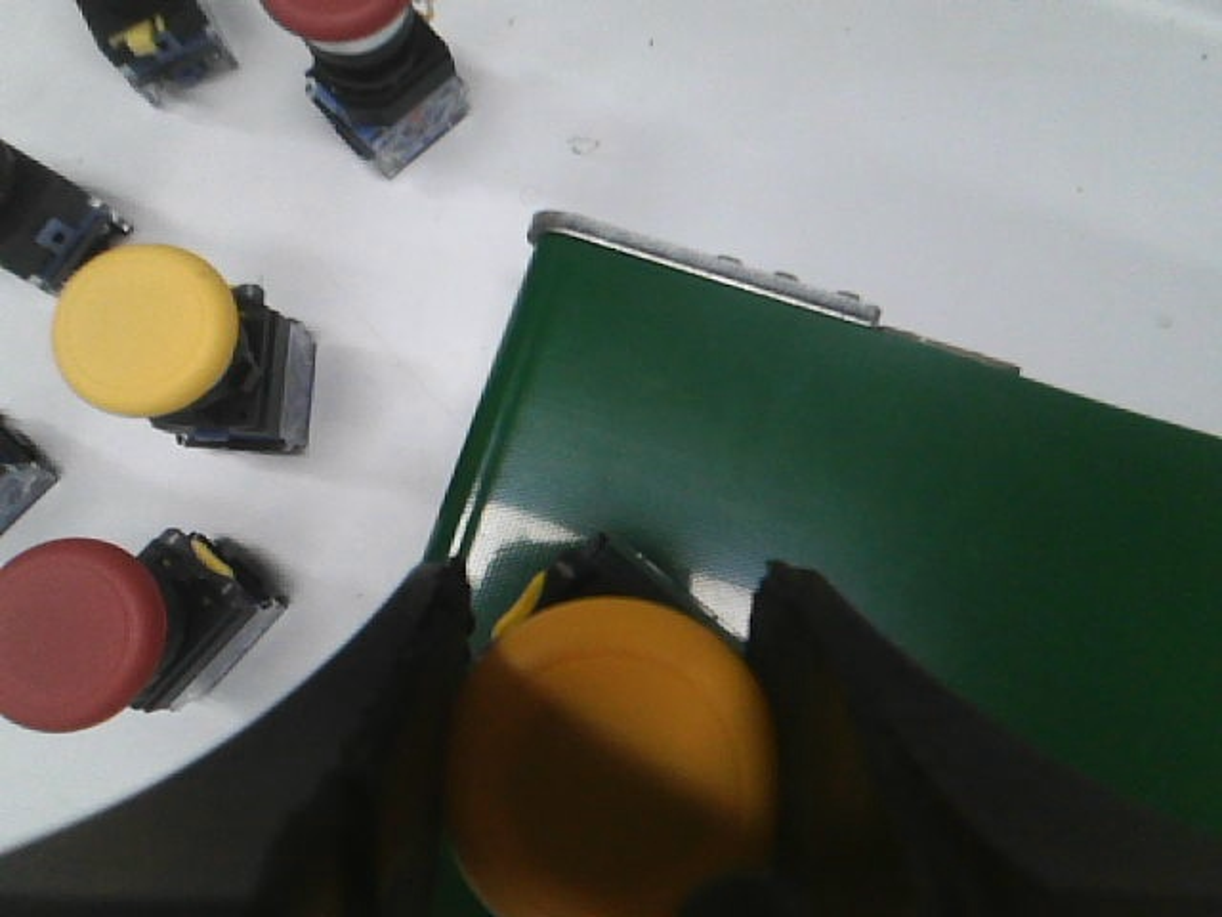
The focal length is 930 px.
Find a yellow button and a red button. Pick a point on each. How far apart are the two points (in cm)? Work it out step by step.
Yellow button: at (146, 316), depth ≈ 20.1 cm
Red button: at (83, 606), depth ≈ 19.0 cm
Offset in the image plane ≈ 6.0 cm
Depth offset = 20.1 - 19.0 = 1.1 cm
Straight-line distance = sqrt(offset in the image plane^2 + depth offset^2) = sqrt(6.0^2 + 1.1^2) = 6.1 cm
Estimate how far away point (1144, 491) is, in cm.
20.4
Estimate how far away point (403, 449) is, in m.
0.272
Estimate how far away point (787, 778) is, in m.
0.107
